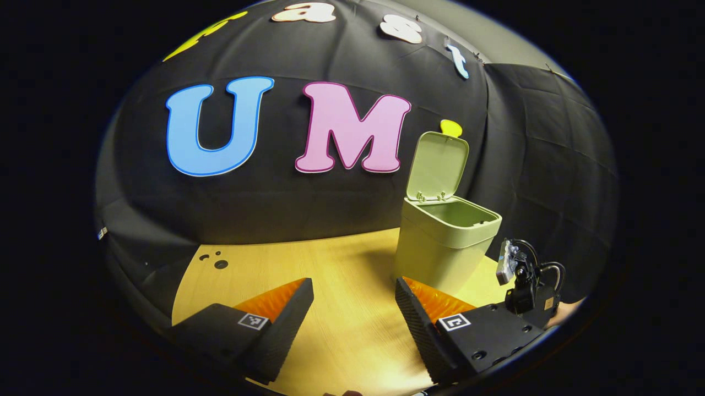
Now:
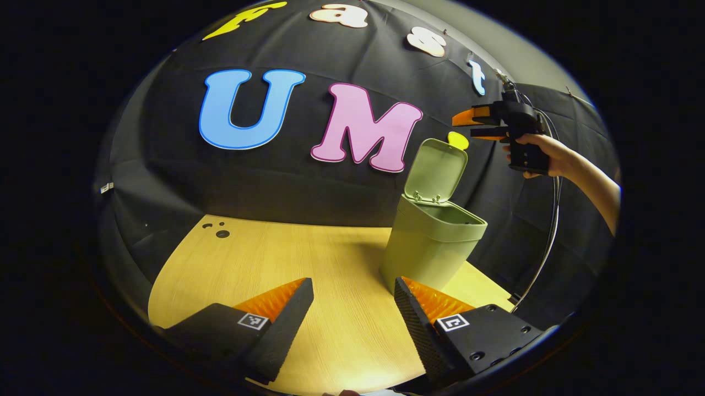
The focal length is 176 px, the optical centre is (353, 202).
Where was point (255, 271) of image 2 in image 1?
hidden
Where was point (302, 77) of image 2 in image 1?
[270, 82]
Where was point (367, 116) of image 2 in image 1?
[351, 115]
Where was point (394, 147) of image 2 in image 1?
[386, 145]
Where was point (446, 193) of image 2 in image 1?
[450, 188]
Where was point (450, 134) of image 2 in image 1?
[443, 122]
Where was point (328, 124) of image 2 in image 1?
[309, 130]
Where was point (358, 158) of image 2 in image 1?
[348, 163]
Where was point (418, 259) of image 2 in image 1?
[434, 270]
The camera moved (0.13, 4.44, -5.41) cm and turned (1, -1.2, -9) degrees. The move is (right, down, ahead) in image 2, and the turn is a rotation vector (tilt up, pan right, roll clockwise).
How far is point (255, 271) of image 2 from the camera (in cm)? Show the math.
In image 1: hidden, so can't triangulate
Estimated depth ≈ 39.5 cm
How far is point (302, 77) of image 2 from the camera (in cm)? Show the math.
In image 1: (270, 82)
Lens distortion: too large to triangulate
Estimated depth ≈ 37.9 cm
